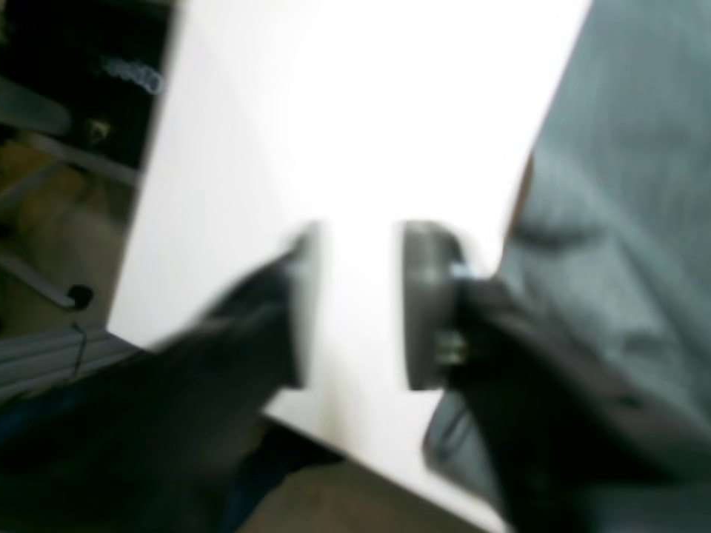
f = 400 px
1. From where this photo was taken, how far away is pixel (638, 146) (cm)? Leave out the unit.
17.0
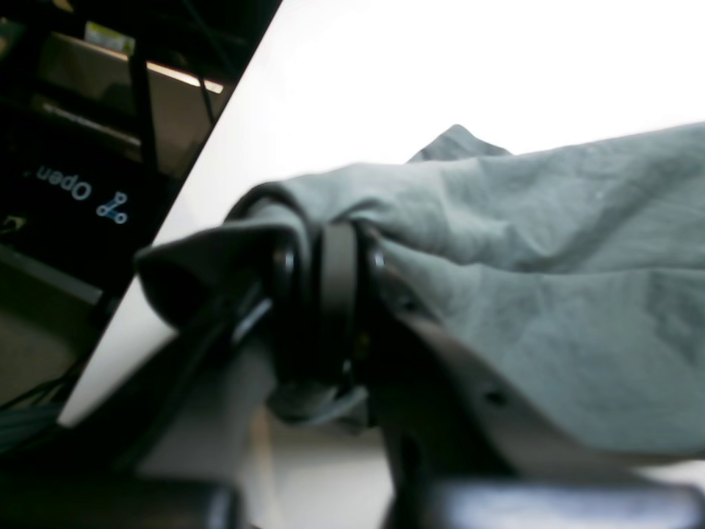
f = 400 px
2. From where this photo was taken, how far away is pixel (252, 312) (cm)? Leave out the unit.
8.4
